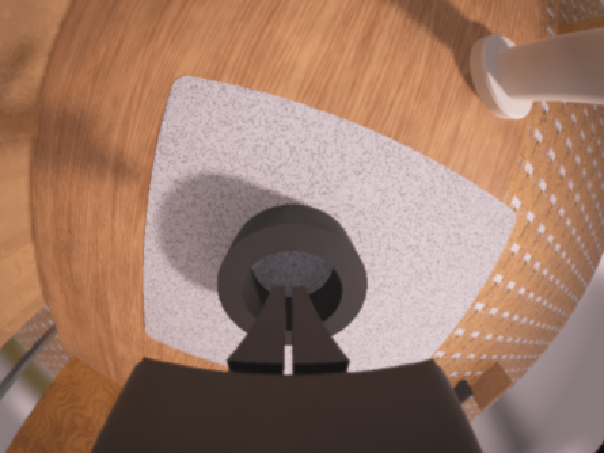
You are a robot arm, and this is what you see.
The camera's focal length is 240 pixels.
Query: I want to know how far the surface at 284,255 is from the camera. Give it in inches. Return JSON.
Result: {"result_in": 9}
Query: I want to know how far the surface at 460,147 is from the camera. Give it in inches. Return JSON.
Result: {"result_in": 7}
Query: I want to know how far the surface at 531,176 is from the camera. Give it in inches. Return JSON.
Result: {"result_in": 42}
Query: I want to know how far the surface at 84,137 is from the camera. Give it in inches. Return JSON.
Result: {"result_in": 7}
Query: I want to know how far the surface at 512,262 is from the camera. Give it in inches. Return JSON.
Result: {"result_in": 51}
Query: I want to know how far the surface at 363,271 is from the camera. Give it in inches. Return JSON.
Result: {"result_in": 7}
